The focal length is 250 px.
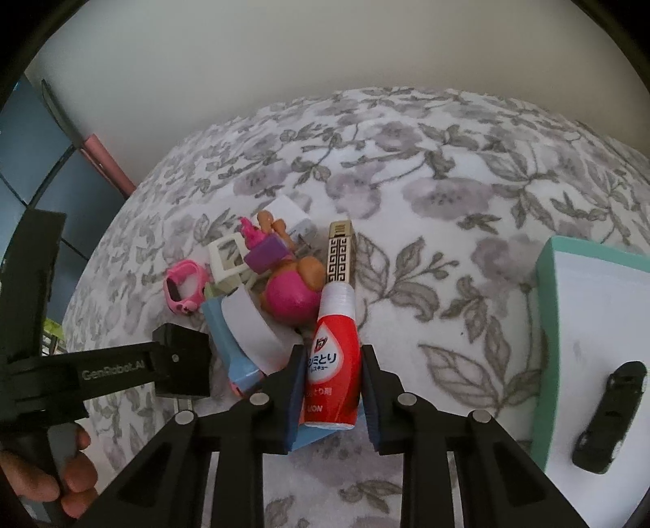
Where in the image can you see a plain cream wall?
(326, 53)

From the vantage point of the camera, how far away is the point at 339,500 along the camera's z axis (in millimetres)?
106

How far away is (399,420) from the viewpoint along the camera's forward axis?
69mm

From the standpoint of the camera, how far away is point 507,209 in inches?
6.24

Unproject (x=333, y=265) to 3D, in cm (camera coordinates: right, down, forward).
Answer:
(0.3, -1.4, 16.0)

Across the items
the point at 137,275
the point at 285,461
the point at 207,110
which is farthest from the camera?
the point at 207,110

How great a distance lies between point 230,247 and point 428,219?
16.1cm

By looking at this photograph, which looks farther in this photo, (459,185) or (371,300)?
(459,185)

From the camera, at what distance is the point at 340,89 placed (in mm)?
383

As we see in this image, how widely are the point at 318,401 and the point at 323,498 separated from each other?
0.08 metres

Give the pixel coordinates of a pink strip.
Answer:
[107,162]

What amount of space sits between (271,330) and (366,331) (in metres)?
0.06

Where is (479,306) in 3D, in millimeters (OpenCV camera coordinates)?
(94, 12, 137)

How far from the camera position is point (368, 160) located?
232mm

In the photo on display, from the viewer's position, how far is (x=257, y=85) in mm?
428

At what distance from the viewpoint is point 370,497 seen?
0.10 meters

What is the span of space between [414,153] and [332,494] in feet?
0.95

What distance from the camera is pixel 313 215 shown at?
216mm

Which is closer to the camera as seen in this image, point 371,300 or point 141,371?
point 141,371
